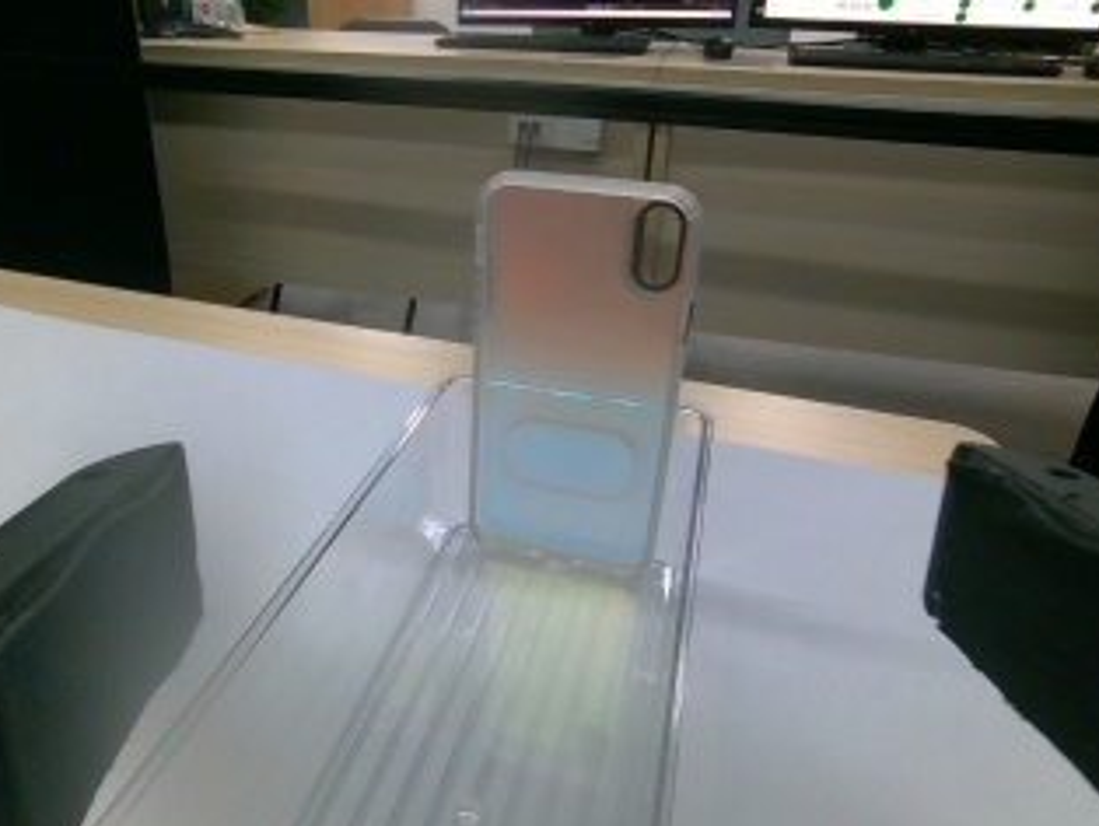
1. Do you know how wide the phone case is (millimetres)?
73 mm
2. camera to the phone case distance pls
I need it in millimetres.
249 mm
